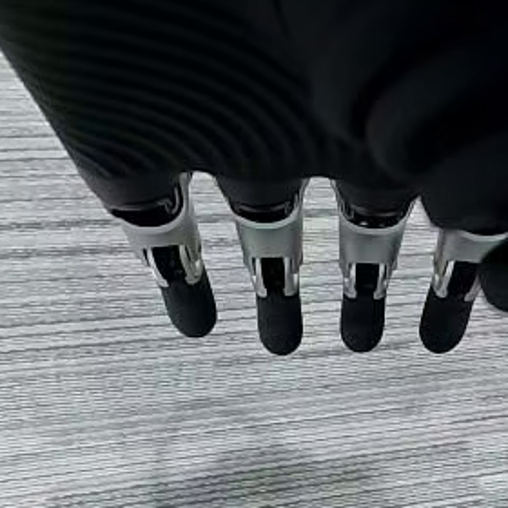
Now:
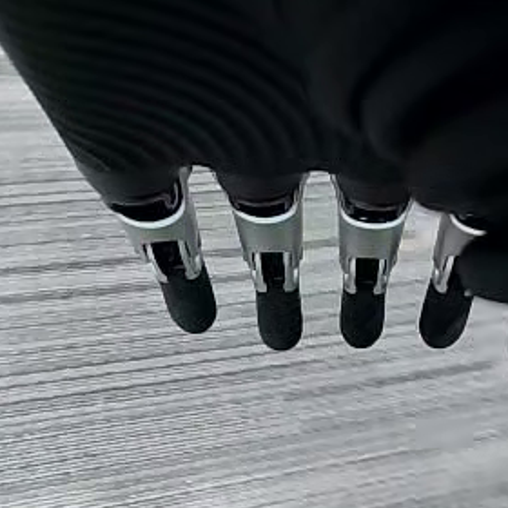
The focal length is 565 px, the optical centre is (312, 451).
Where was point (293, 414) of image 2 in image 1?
[220, 380]
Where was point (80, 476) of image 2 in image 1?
[32, 422]
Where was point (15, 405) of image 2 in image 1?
out of view
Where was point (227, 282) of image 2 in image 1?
hidden
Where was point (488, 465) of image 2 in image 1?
[386, 436]
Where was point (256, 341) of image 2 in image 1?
hidden
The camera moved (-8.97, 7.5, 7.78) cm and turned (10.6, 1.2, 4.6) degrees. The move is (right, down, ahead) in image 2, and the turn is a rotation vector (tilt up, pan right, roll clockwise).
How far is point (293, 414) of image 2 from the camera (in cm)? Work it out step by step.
In image 1: (220, 380)
Lens distortion: small
With the camera's turn undone = (220, 380) rotated by (-10.6, -1.2, -4.6) degrees = (207, 493)
Parallax in x = 207 − 293 = -86 px
Pixels from centre = 207 − 312 = -105 px
Depth = (focal length × move right − pixels from centre × move ahead) ÷ parallax = (565 × (-8.97) − (-105) × 7.78) ÷ (-86) = (-5068.05 − (-816.9)) ÷ (-86) = -4251.15 ÷ (-86) = 49.4 cm
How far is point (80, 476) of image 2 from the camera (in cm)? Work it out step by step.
In image 1: (32, 422)
Lens distortion: small
With the camera's turn undone = (32, 422) rotated by (-10.6, -1.2, -4.6) degrees = (17, 551)
Parallax in y = 551 − 476 = 75 px
Pixels from centre = 551 − 451 = 100 px
Depth = (focal length × move down − pixels from centre × move ahead) ÷ parallax = (565 × 7.5 − 100 × 7.78) ÷ 75 = (4237.5 − 778) ÷ 75 = 3459.5 ÷ 75 = 46.1 cm
